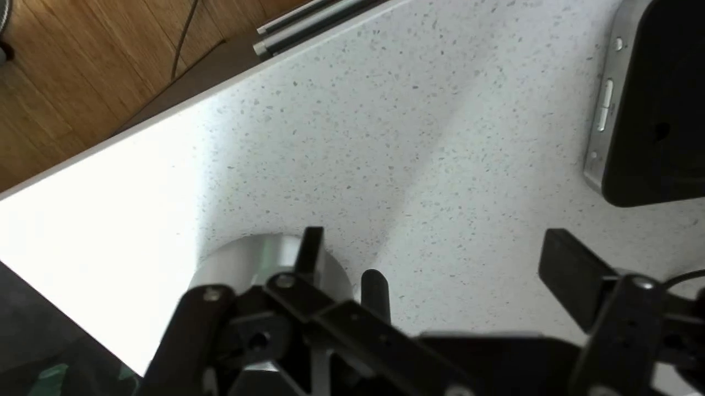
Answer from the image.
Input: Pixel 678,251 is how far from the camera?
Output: 0.422 m.
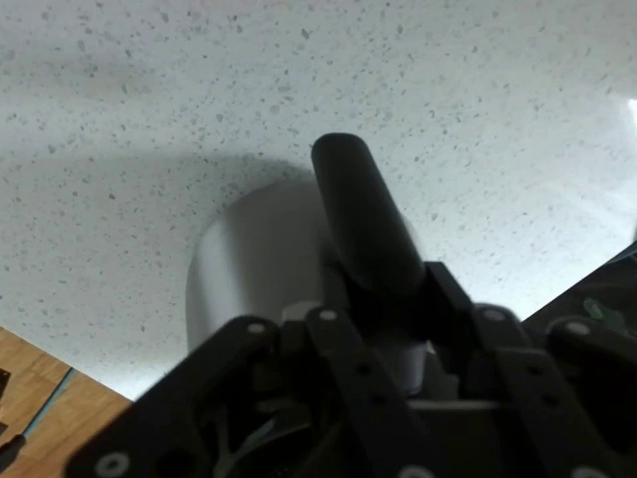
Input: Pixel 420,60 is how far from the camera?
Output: 0.289 m.
